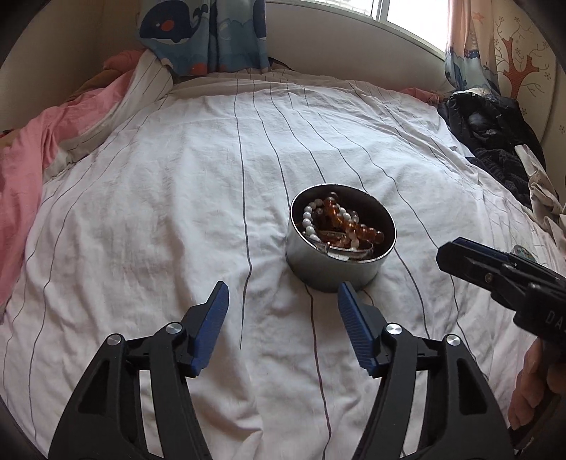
A straight line from the point at (149,143) to the tin at (340,244) would be 0.372 m long.
Of the pair the tin at (340,244) and the point at (149,143), the one farther out is the point at (149,143).
As the crow flies, the point at (122,177) to the point at (360,263) is 0.303 m.
The z-distance from the camera to the point at (155,79) is 0.481 m.
Between the point at (122,177) and the point at (207,248), the more distant from the lens is the point at (122,177).
Comparing how far the point at (277,395) and the point at (267,160) are from the camera, the farther is the point at (267,160).
Relative to the camera, the point at (360,263) sits at a depth of 0.150 m.
